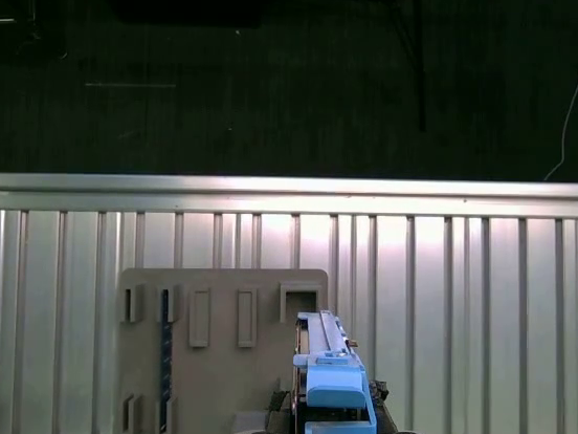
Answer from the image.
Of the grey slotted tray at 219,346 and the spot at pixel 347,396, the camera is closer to the spot at pixel 347,396.
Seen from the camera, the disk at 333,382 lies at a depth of 12.9 cm.
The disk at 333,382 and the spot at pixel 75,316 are 37.0 cm apart.
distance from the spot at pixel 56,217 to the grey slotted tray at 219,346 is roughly 21.1 cm
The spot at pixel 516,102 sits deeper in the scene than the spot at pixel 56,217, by 82.8 cm.
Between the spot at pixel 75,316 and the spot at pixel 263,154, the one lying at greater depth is the spot at pixel 263,154.
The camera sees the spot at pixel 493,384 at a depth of 41.2 cm.
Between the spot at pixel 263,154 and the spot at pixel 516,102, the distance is 78.7 cm.
